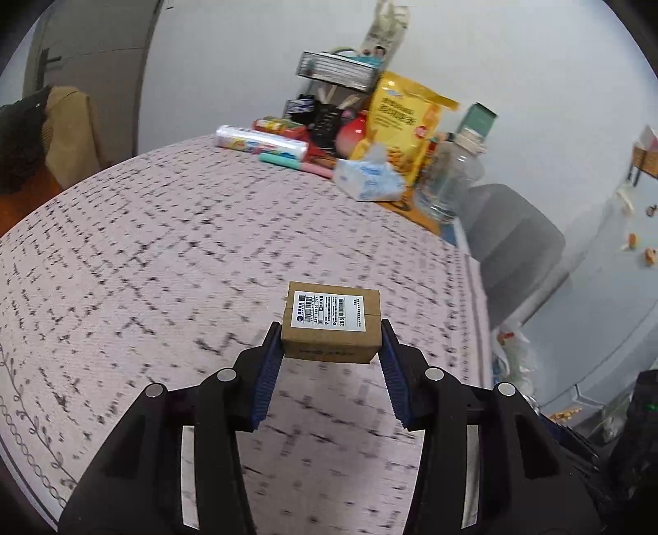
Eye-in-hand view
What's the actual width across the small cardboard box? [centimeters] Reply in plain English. From the image, the width of the small cardboard box is estimated at 4.4 cm.
